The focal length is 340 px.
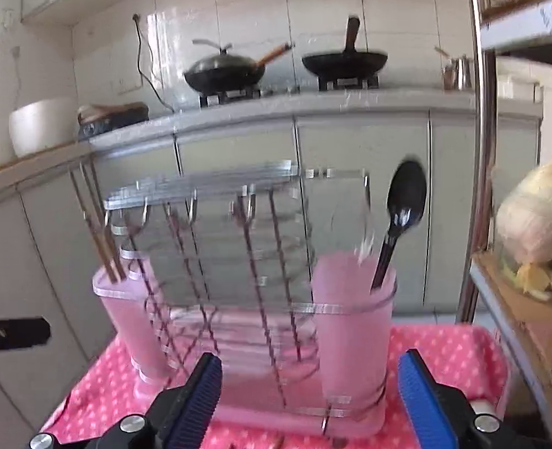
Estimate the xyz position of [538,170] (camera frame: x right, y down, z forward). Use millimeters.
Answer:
(388, -97, 395)

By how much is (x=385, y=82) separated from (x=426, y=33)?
0.317 metres

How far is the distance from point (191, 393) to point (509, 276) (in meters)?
0.486

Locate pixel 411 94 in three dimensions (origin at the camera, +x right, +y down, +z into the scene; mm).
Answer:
(374, -384, 870)

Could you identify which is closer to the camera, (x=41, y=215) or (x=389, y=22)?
(x=41, y=215)

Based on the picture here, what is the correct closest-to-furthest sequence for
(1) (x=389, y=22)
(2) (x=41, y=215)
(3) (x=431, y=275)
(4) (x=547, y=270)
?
(4) (x=547, y=270)
(2) (x=41, y=215)
(3) (x=431, y=275)
(1) (x=389, y=22)

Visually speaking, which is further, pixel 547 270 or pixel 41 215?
pixel 41 215

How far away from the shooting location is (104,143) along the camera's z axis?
43.77 inches

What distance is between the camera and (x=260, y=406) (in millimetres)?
282

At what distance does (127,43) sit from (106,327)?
56.11 inches

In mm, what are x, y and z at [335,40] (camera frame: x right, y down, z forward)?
(245, -838, 1359)

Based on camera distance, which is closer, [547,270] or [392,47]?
[547,270]

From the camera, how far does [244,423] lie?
0.908 ft

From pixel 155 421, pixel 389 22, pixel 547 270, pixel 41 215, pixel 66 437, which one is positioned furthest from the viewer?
pixel 389 22

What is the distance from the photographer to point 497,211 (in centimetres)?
42.3

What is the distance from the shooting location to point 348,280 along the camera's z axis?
0.736 ft

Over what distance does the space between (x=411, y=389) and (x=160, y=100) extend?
1.774m

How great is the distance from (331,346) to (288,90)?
1435 mm

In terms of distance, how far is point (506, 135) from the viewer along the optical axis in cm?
84.4

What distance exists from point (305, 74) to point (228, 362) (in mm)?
1389

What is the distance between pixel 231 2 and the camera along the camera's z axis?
1373 mm

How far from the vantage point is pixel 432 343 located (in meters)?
0.353

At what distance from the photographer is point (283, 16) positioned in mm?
1362
